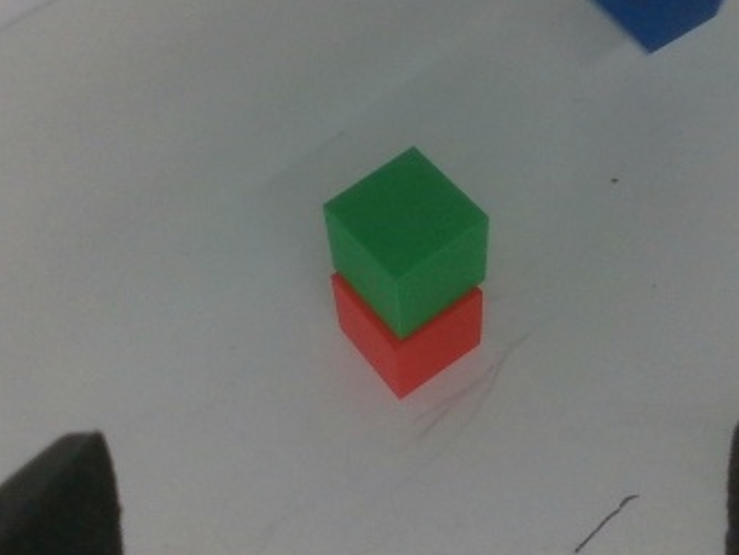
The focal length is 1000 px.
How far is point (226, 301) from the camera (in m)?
0.532
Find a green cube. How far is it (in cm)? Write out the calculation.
Pixel: (406, 224)
Edge pixels: (364, 180), (453, 299)
Size in the image = √((453 - 364)² + (299 - 180)²) = 149 px
Real size ≈ 6.6 cm
Distance from the camera = focal length × real size / size in the image = 1000 × 6.6 / 149 = 44.3 cm
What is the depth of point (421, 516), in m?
0.455
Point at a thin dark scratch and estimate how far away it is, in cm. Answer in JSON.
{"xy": [627, 500], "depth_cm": 45.0}
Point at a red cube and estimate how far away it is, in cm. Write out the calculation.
Pixel: (410, 361)
Edge pixels: (345, 333), (477, 346)
Size in the image = √((477 - 345)² + (346 - 333)²) = 133 px
Real size ≈ 6.5 cm
Distance from the camera = focal length × real size / size in the image = 1000 × 6.5 / 133 = 48.9 cm
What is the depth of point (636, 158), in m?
0.562
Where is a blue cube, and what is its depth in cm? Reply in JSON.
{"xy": [671, 3], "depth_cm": 47.8}
